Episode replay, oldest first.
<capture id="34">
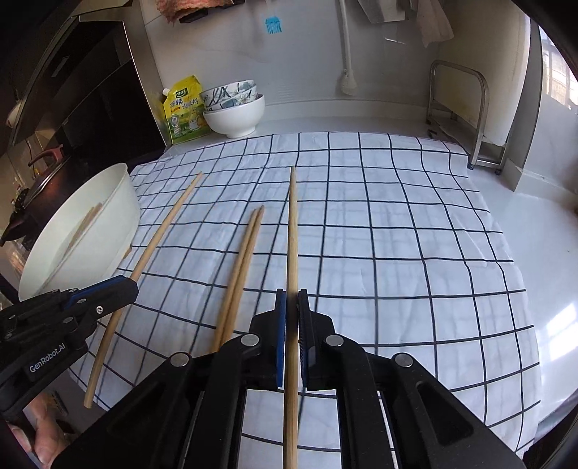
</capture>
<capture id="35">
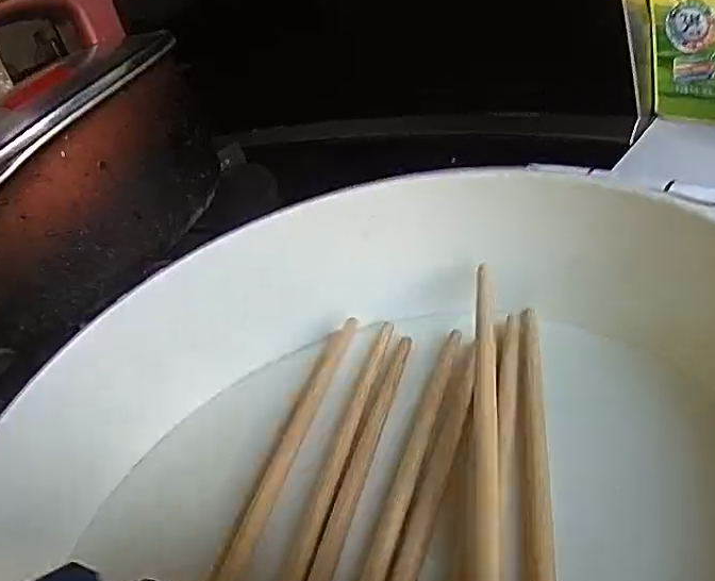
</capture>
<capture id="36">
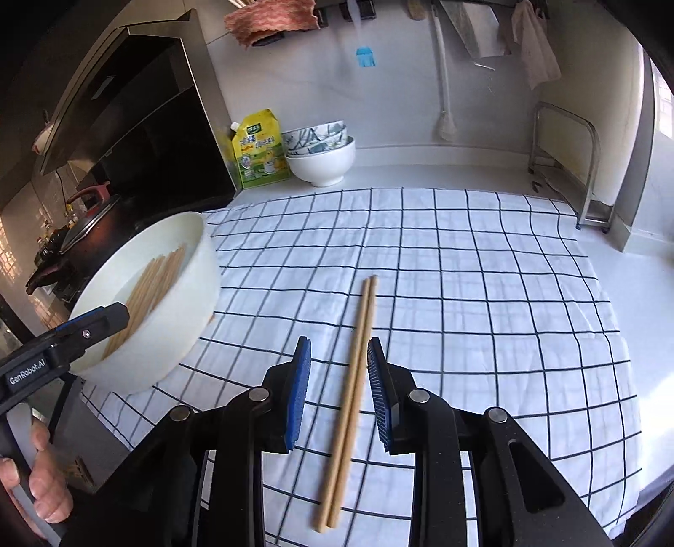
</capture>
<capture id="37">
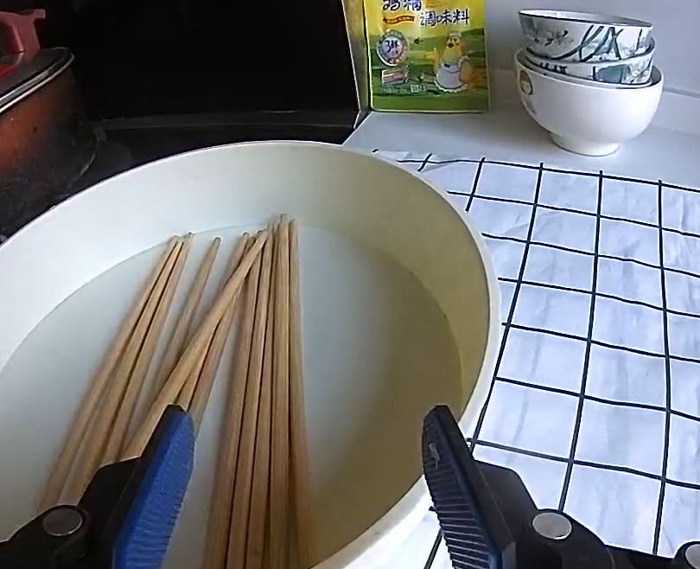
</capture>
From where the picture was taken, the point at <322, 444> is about 0.217m away.
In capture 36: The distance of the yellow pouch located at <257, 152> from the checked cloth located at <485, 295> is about 0.542m.
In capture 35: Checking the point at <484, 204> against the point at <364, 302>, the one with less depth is the point at <484, 204>.
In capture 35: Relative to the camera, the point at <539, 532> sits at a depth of 0.159m.
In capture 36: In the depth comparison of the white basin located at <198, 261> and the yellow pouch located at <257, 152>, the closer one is the white basin.
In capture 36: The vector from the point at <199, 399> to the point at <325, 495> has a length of 0.149m.
